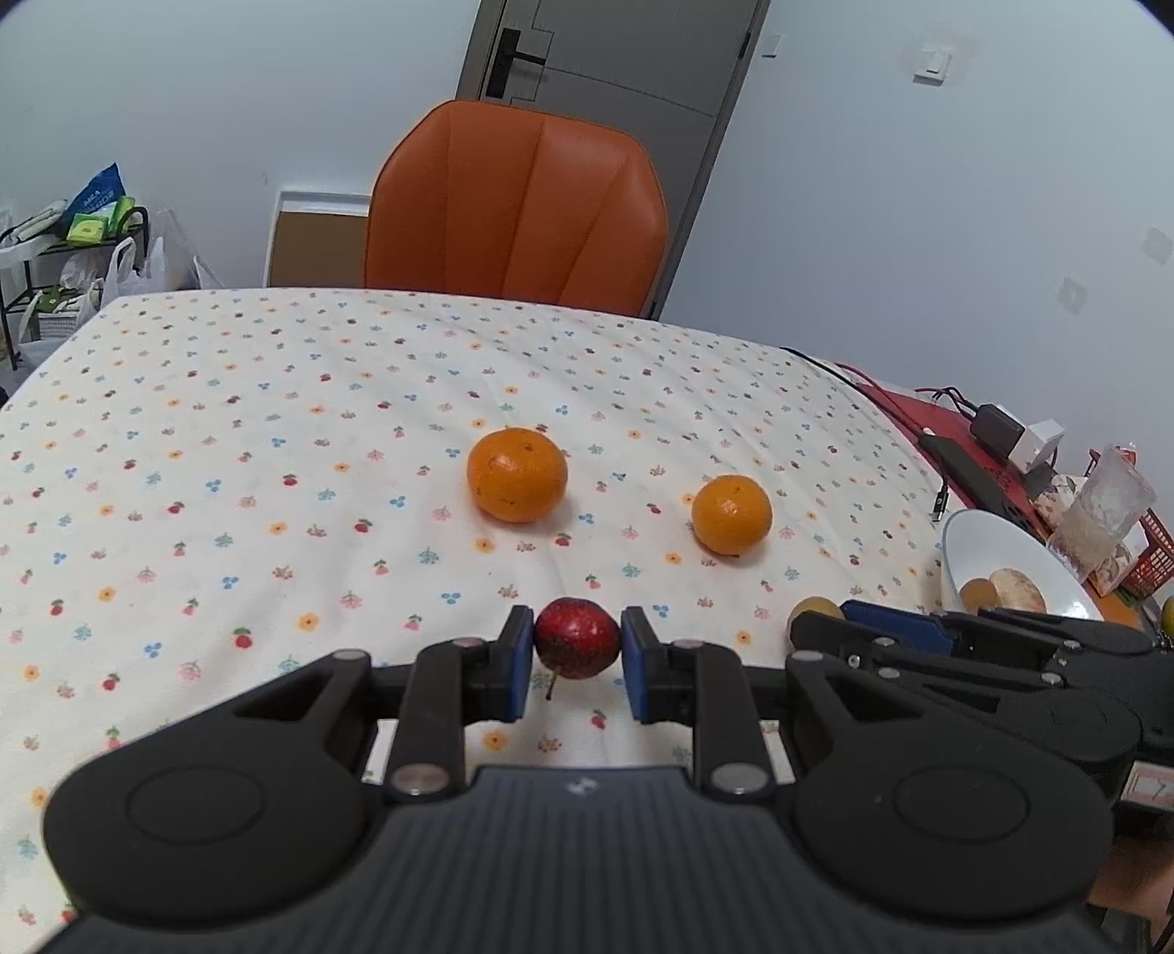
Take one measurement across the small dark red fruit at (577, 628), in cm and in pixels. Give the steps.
Real size ≈ 2.3 cm
Opposite edges: (577, 598), (577, 679)
Apparent size = 679 - 598 = 81 px
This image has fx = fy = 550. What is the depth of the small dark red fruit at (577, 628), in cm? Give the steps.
Depth = focal length · real size / apparent size = 550 · 2.3 / 81 = 15.6 cm
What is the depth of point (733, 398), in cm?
40.5
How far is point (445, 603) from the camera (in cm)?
20.0
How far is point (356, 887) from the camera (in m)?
0.039
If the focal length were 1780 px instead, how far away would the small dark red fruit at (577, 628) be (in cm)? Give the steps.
Depth = focal length · real size / apparent size = 1780 · 2.3 / 81 = 50.5 cm
